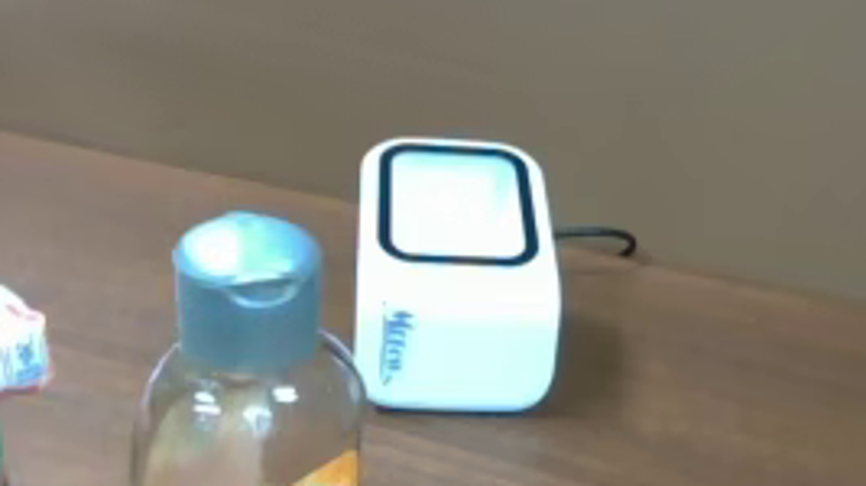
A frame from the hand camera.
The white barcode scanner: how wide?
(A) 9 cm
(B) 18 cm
(A)
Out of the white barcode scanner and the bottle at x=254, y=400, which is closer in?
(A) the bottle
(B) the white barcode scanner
(A)
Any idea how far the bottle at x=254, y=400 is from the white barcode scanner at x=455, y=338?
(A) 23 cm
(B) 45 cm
(A)
